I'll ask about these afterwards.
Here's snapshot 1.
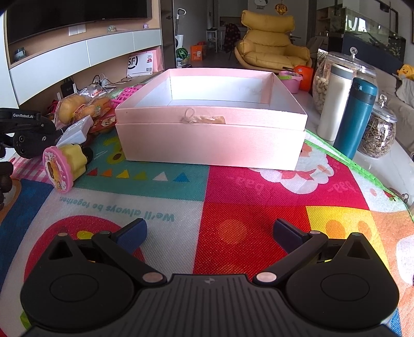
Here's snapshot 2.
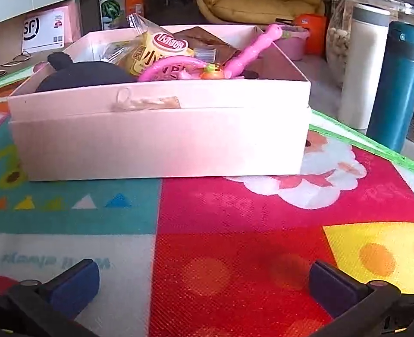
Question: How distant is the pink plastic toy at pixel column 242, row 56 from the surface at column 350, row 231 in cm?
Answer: 15.7

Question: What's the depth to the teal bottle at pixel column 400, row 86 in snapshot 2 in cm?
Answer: 37.8

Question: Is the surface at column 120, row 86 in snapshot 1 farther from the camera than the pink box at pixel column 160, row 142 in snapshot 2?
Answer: Yes

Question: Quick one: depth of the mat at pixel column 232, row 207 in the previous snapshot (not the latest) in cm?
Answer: 17.1

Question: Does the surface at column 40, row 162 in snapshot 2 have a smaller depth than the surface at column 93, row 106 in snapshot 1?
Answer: Yes

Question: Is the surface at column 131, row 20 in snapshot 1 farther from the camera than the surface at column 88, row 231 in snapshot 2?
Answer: Yes

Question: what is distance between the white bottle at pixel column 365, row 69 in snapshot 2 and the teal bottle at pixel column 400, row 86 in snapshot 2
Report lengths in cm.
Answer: 12.2

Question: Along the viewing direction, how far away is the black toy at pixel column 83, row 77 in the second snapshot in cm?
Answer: 20.2

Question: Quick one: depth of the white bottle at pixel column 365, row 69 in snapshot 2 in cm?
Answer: 48.6

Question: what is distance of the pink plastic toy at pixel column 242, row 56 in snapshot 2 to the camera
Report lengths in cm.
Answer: 24.8

